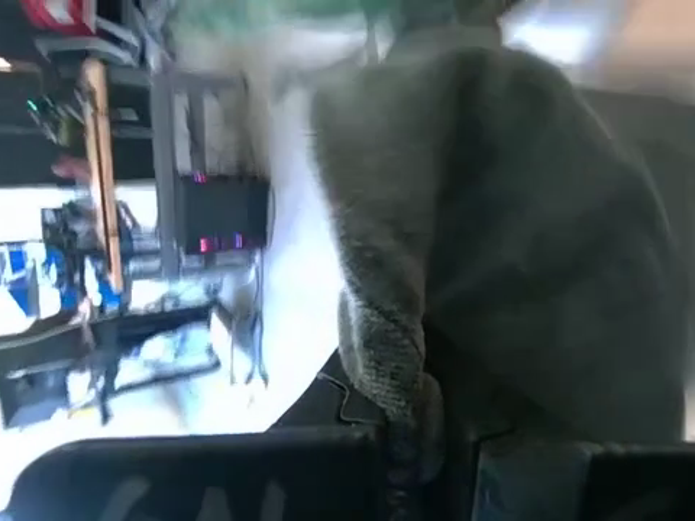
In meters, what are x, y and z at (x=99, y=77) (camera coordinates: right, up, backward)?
(-1.070, 0.790, -2.063)

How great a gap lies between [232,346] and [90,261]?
3.222ft

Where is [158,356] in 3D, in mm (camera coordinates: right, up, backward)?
(-1270, -650, -3198)

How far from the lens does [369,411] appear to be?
65 mm

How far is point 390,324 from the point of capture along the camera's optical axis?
8.5 centimetres

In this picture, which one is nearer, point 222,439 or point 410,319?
point 222,439

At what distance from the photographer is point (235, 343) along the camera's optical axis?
3.10m

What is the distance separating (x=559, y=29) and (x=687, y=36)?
0.09m

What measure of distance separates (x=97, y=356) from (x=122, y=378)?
281 mm

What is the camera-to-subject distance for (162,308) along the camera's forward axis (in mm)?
3084

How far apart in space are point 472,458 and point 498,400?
0.034 feet

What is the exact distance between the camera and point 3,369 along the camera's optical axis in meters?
2.63

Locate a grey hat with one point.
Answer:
(553, 230)

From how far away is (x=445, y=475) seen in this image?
7.2 cm

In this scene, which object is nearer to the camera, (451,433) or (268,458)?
(268,458)

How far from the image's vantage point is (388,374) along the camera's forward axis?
0.07 meters

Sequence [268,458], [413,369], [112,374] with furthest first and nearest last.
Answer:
[112,374], [413,369], [268,458]

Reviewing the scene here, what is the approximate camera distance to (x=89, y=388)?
297.5cm
